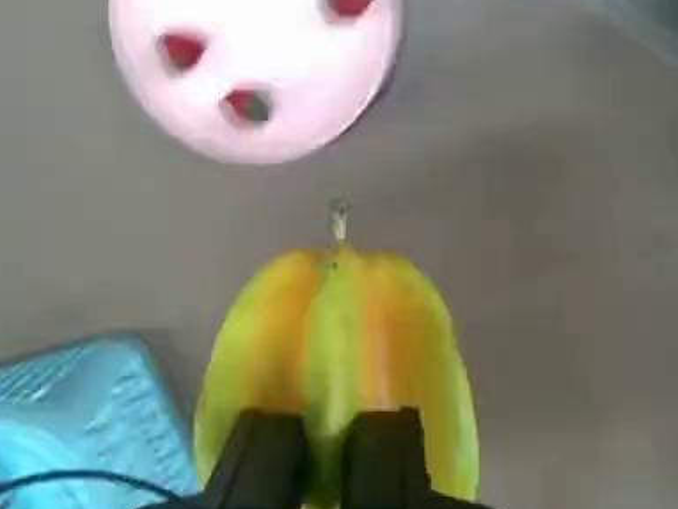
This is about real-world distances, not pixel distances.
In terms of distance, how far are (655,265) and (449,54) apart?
9.17 inches

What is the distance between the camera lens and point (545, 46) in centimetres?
47.9

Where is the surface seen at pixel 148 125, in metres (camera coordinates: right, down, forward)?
(-0.147, -0.100, 0.533)

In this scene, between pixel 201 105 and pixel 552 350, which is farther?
pixel 552 350

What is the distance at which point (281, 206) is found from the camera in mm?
546

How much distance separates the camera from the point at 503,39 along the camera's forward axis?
0.481 m

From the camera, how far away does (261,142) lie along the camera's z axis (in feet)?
1.689

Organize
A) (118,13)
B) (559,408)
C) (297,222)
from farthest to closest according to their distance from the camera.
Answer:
(559,408), (297,222), (118,13)

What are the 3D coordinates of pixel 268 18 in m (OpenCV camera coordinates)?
(-0.050, -0.170, 0.489)

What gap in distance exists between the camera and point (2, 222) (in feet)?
1.894

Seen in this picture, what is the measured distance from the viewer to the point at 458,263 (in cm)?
54.7

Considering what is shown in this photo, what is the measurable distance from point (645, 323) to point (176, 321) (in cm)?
39.0

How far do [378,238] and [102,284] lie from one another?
0.238 metres

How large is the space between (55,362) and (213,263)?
155 mm

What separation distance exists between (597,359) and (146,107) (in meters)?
0.411

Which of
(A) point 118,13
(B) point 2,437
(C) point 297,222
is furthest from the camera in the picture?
(C) point 297,222

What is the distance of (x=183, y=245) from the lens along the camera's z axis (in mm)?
567

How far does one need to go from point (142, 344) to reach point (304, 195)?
0.201 meters

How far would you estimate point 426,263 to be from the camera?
0.550 m

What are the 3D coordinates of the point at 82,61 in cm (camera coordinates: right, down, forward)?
(-19.3, -14.6, 52.1)

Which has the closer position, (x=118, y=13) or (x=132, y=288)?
(x=118, y=13)

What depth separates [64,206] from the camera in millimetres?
566

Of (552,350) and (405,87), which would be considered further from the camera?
(552,350)
